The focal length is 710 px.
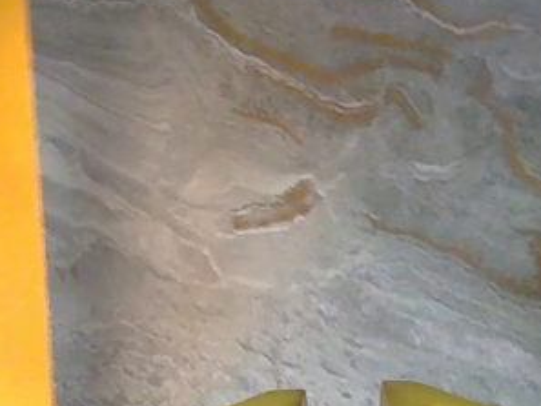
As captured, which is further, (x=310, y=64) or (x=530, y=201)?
(x=310, y=64)

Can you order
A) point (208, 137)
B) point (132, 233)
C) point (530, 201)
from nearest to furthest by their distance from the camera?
point (530, 201) → point (208, 137) → point (132, 233)

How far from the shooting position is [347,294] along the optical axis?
125mm

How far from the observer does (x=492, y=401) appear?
0.108 m

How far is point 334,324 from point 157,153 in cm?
5.6

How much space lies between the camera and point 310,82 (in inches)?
4.79

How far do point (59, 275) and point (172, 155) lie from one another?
6.4cm

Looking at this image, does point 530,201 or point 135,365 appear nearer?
point 530,201

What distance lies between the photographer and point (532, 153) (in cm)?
9.6

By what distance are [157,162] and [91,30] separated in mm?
36

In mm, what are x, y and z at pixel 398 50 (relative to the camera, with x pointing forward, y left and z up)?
(108, -20, 24)

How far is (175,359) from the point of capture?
0.544 feet

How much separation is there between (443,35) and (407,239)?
3.3 cm

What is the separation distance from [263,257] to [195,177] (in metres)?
0.023

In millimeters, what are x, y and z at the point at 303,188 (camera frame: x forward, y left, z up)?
(128, -6, 3)

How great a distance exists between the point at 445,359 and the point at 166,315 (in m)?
0.073

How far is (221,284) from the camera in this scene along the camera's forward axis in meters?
0.150

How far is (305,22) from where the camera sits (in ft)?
0.394

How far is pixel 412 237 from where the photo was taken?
0.113 meters

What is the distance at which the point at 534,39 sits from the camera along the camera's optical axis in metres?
0.092

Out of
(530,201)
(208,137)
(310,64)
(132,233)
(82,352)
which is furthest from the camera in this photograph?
(82,352)

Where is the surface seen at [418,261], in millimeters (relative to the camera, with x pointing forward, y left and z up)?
(113, -24, -9)

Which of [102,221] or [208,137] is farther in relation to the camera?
[102,221]
